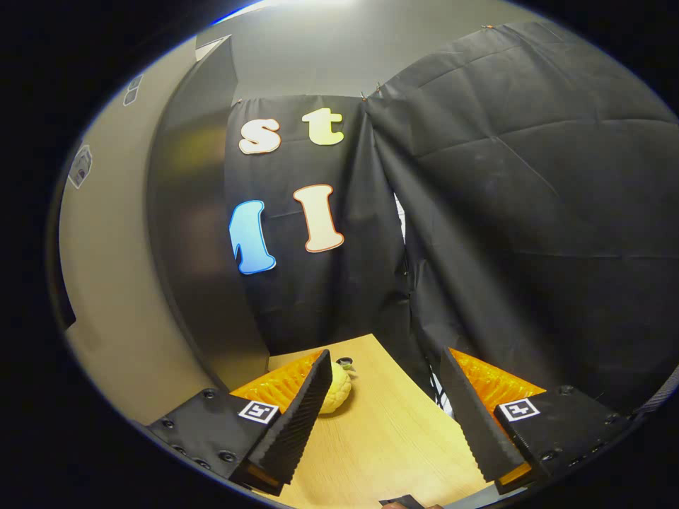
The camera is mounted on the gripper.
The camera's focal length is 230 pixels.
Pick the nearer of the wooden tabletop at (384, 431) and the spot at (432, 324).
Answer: Going with the wooden tabletop at (384, 431).
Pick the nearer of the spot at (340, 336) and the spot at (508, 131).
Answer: Going with the spot at (508, 131).
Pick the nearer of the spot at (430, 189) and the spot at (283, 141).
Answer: Going with the spot at (430, 189).
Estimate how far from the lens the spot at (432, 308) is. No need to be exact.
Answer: About 32 inches.
